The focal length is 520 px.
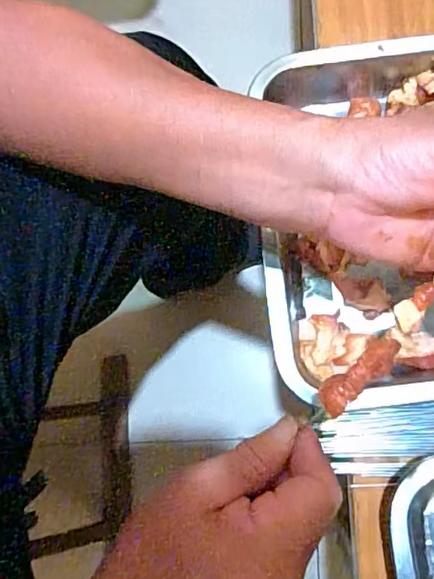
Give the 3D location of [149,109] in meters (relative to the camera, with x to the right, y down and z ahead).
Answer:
(-0.030, -0.092, 0.267)

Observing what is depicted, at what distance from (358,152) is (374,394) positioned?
0.558 feet

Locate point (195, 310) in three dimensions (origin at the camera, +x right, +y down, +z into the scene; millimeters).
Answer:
(-21, 27, 812)

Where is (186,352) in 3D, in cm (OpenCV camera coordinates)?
(-3.3, 8.9, 80.3)

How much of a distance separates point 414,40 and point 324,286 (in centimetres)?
20.0

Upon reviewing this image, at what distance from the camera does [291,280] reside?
0.376 metres

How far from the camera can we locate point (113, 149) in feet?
0.920

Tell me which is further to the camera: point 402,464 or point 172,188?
point 402,464

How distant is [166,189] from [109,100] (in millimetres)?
52

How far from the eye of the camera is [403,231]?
241mm

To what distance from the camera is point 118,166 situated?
0.944ft

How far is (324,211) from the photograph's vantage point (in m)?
0.245

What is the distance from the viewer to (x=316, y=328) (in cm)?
35.4

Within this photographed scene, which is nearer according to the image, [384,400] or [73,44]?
[73,44]

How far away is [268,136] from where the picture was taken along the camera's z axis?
0.246m

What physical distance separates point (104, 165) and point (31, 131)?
41mm

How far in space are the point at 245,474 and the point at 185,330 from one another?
56.1 centimetres

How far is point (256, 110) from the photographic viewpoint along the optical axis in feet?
0.831

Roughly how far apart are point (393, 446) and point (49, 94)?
11.84 inches

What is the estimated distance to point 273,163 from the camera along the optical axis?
9.71 inches
